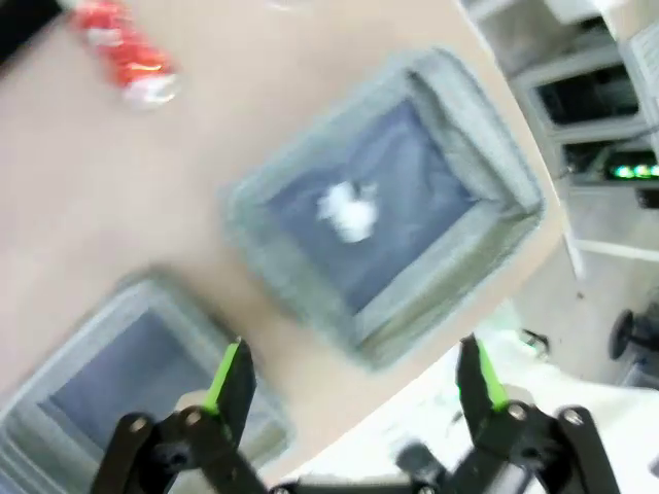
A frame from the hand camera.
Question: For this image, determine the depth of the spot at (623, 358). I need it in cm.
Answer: Approx. 201.6 cm.

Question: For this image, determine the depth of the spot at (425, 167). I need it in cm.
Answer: Approx. 41.0 cm.

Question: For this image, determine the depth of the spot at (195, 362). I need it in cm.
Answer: Approx. 36.7 cm.

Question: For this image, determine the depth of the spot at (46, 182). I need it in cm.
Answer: Approx. 29.6 cm.

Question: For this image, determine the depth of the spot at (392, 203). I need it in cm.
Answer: Approx. 40.4 cm.

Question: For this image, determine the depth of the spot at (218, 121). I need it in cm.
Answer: Approx. 34.2 cm.

